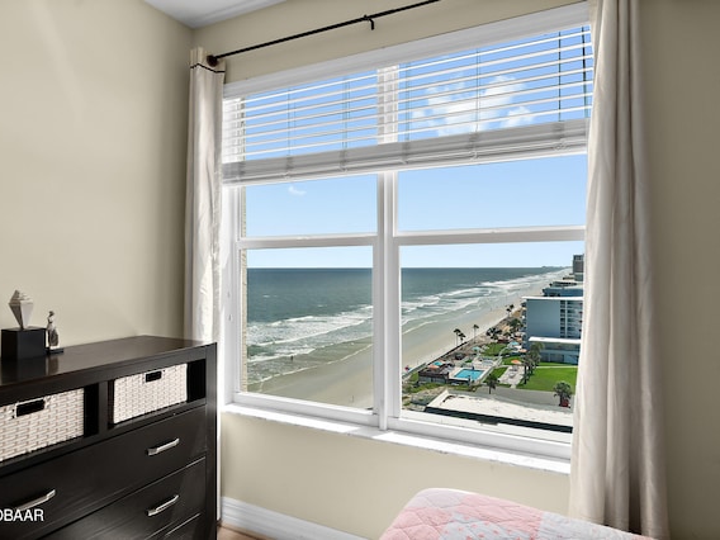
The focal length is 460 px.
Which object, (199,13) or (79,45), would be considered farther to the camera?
(199,13)

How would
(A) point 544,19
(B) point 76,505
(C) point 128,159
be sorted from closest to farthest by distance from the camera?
1. (B) point 76,505
2. (A) point 544,19
3. (C) point 128,159

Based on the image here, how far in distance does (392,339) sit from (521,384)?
610mm

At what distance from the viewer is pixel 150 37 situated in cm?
238

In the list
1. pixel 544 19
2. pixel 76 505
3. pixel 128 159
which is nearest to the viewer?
pixel 76 505

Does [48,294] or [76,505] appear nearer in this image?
[76,505]

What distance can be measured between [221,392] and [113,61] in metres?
1.78

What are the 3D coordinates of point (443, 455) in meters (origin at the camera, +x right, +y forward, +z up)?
(0.36, 2.00, -0.80)

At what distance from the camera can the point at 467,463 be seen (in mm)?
1968

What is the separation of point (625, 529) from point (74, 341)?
2.27 metres

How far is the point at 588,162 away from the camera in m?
1.69

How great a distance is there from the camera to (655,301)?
1603mm

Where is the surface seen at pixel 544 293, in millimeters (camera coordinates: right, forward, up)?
(784, 2000, -100)

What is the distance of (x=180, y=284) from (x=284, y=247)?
620 millimetres

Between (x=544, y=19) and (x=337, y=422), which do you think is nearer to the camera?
(x=544, y=19)

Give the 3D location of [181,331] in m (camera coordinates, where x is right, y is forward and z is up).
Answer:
(-1.00, 2.57, -0.34)

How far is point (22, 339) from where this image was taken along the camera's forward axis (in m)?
1.66

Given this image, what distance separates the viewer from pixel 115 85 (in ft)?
7.26

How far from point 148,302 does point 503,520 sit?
6.34ft

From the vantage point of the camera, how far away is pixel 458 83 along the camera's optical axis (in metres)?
2.06

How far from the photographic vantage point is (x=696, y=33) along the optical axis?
5.45 feet

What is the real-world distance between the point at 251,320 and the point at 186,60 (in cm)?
152

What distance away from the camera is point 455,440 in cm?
209
